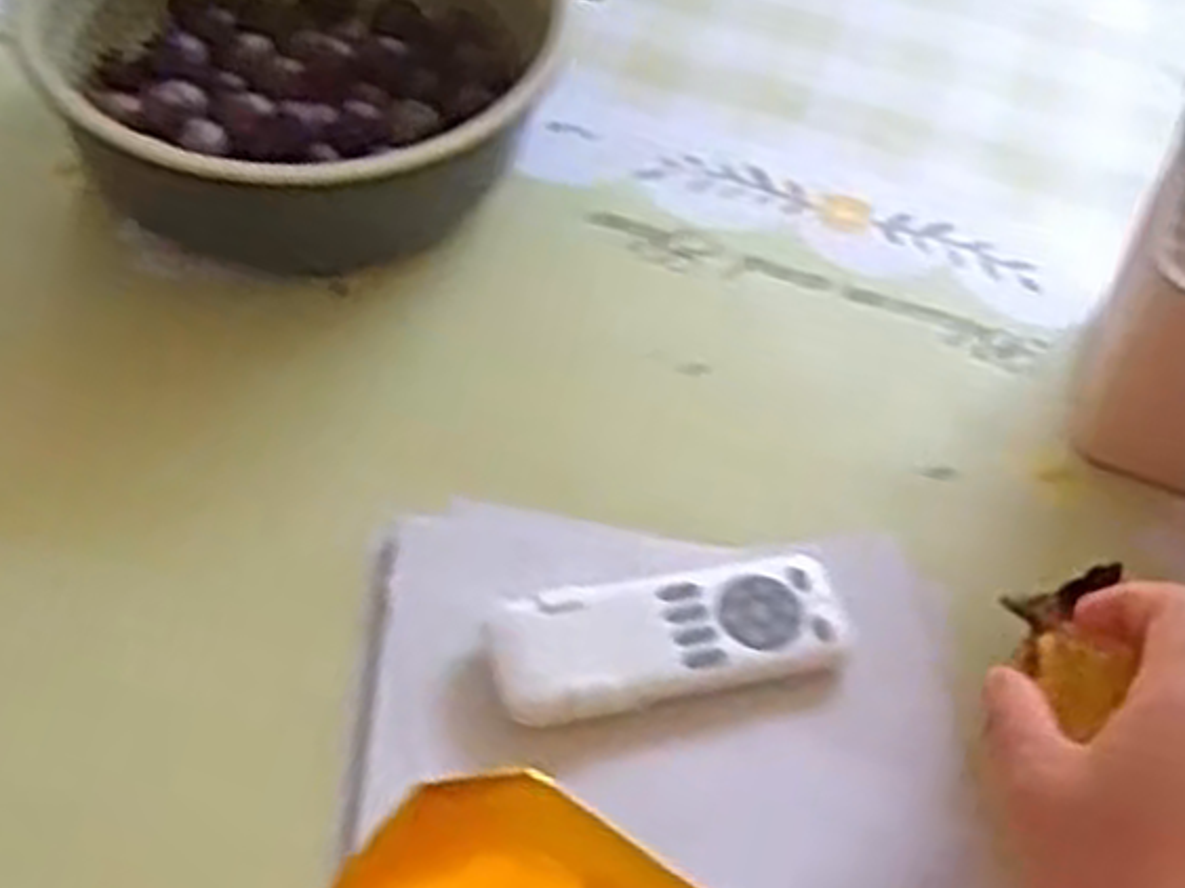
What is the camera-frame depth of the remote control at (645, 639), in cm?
56.9
